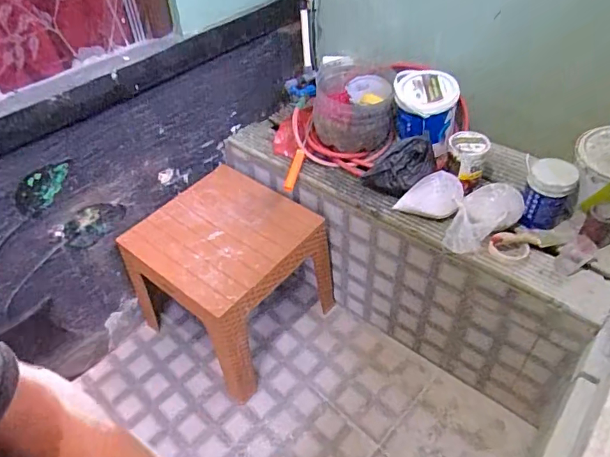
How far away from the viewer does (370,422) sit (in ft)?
4.609

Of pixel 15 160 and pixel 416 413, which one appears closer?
pixel 15 160

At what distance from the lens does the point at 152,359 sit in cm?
160.1

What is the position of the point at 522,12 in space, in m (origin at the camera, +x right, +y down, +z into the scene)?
(0.634, -0.630, 1.368)

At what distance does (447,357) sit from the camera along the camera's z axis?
1443 millimetres

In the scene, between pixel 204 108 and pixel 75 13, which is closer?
pixel 75 13

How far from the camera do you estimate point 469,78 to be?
1534 millimetres

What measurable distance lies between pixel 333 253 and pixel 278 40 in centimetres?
68.8

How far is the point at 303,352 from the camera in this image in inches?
61.45

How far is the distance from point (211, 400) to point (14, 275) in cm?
67.8

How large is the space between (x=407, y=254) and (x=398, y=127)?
1.192 ft

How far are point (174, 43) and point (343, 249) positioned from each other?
2.478ft

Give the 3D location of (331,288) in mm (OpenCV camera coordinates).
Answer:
(94, 216, 1680)

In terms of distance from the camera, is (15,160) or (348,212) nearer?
(15,160)

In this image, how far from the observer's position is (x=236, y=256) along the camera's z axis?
1.312 m

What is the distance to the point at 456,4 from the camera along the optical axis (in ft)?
4.542

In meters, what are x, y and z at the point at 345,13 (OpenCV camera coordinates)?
(0.127, -0.667, 1.454)

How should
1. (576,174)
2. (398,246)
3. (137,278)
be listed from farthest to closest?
(137,278), (398,246), (576,174)

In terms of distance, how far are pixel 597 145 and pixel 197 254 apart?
3.441 feet

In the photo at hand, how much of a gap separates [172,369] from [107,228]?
533 mm

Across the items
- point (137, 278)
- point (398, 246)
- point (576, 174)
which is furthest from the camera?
point (137, 278)

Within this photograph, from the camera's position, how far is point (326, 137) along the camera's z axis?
4.557 feet

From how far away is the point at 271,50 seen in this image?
4.773ft
